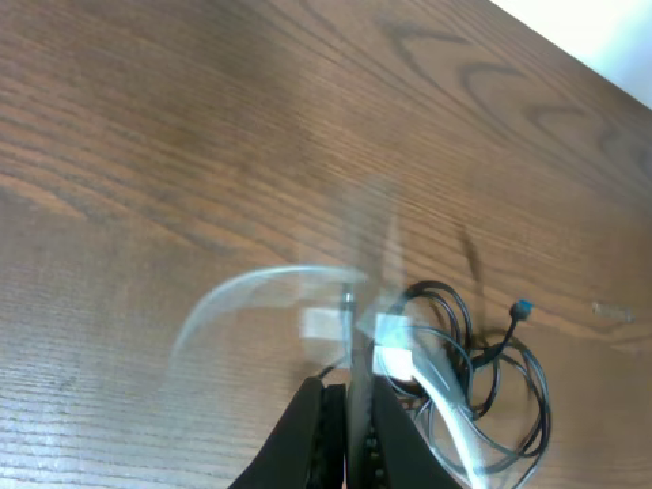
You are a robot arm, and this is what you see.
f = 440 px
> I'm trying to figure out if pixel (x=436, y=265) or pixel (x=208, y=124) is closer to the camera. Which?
Pixel (x=208, y=124)
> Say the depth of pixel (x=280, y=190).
36.8cm
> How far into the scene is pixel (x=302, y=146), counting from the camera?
37.9cm
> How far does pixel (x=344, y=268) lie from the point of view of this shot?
38.9cm
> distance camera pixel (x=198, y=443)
33.0cm
